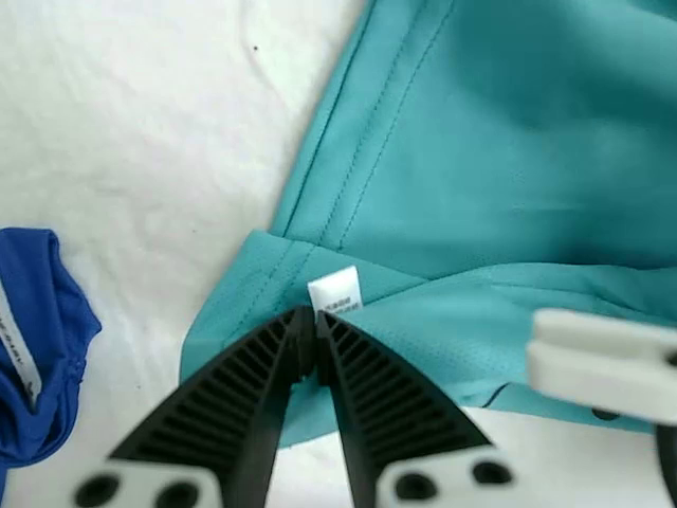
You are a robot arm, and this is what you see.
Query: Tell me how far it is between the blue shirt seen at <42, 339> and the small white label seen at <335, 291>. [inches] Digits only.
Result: 4.1
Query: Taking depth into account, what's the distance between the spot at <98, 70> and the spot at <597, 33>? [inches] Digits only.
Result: 5.7
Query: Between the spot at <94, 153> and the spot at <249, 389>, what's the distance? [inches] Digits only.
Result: 4.1
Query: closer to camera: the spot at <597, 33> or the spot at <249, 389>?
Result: spot at <249, 389>
